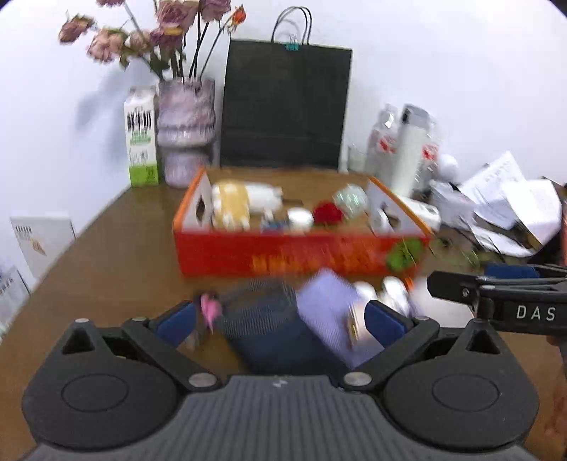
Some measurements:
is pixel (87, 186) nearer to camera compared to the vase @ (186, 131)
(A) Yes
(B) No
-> (B) No
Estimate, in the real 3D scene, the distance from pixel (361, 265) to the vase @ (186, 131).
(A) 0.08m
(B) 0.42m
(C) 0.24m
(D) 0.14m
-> (B) 0.42m
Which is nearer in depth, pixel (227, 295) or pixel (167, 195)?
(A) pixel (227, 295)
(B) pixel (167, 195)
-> (A) pixel (227, 295)
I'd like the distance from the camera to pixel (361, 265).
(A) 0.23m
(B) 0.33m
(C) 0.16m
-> (B) 0.33m
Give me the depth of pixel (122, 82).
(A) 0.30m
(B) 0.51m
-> (B) 0.51m
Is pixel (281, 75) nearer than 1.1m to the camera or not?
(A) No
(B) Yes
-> (B) Yes
